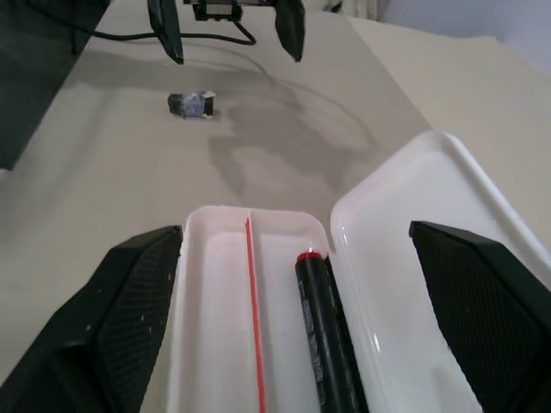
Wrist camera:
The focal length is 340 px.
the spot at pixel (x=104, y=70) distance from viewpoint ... 0.315m
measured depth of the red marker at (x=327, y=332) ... 0.171m
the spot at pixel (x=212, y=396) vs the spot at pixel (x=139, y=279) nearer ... the spot at pixel (x=139, y=279)
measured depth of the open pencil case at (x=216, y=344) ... 0.167m
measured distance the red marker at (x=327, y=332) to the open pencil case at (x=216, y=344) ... 0.056m
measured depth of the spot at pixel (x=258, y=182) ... 0.254m
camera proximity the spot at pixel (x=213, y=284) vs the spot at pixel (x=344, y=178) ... the spot at pixel (x=213, y=284)
